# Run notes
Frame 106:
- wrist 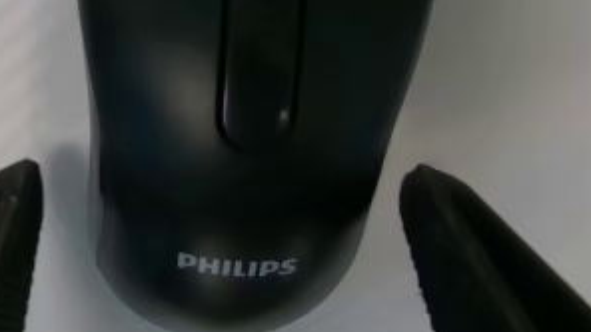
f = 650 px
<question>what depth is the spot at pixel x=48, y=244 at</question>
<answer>About 0.139 metres.</answer>
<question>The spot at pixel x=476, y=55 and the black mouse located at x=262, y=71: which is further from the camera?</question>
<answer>Probably the spot at pixel x=476, y=55.</answer>
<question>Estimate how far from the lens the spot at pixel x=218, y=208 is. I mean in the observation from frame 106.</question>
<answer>Approximately 0.102 metres.</answer>
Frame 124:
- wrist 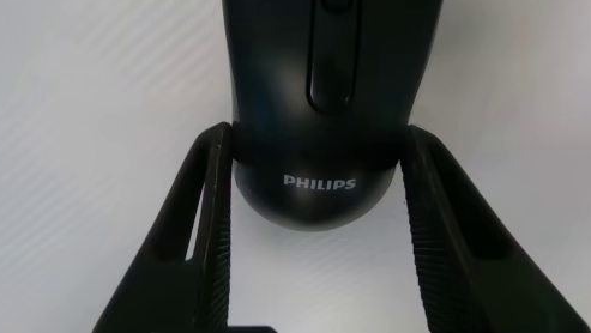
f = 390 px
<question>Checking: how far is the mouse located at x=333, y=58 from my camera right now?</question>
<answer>About 0.096 metres.</answer>
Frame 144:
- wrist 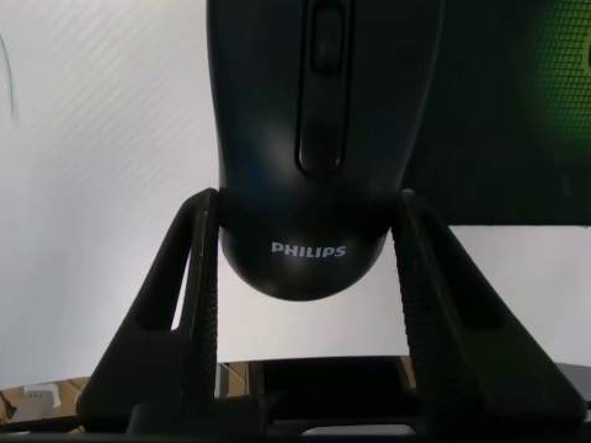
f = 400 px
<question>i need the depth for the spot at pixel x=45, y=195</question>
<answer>0.221 metres, roughly.</answer>
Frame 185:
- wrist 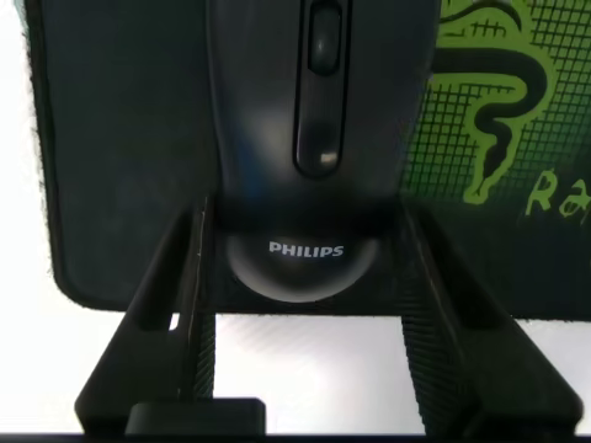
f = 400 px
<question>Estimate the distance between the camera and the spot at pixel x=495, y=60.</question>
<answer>Looks like 0.141 metres.</answer>
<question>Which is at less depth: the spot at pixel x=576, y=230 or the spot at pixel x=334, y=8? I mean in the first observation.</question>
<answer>That would be the spot at pixel x=334, y=8.</answer>
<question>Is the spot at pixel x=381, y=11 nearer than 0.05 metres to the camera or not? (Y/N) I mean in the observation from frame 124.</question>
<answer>N</answer>
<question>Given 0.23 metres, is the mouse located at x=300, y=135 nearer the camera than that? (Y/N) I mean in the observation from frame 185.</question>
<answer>Y</answer>
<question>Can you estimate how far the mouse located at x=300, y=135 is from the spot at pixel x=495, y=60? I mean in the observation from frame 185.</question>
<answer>Just about 0.089 metres.</answer>
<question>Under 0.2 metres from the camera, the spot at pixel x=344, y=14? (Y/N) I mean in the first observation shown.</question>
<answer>Y</answer>
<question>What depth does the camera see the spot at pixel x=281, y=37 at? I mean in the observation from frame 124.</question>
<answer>Around 0.095 metres.</answer>
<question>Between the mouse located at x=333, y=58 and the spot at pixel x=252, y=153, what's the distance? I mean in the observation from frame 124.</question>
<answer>approx 0.036 metres</answer>
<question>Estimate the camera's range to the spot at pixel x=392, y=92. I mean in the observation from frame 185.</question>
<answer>0.096 metres or so.</answer>
